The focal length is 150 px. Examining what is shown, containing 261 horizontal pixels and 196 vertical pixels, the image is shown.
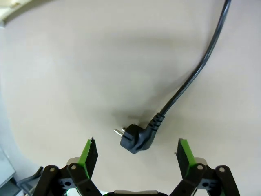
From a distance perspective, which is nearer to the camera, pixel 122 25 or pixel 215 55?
pixel 215 55

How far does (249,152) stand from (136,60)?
229 mm

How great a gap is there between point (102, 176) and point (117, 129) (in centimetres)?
13.0

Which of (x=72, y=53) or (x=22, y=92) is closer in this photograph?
(x=72, y=53)

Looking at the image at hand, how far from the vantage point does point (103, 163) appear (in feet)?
0.86

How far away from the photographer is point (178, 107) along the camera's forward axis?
0.612 feet

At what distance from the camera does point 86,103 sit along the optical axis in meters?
0.23

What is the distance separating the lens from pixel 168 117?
0.19 metres

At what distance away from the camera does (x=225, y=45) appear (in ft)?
0.47

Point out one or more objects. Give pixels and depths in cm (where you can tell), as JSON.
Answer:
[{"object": "cable", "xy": [191, 77]}, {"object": "small round black plug", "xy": [135, 139], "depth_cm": 18.4}]

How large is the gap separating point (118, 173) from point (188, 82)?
0.21 metres

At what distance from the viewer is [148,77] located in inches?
7.31

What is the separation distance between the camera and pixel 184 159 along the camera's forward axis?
0.354 feet

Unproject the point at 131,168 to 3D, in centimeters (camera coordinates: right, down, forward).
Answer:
(0.2, 12.0, 24.4)

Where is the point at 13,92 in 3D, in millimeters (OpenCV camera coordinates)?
(-300, -21, 291)

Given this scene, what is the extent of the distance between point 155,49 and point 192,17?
64 mm

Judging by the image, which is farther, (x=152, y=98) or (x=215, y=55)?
(x=152, y=98)

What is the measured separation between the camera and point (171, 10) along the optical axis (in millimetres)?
151
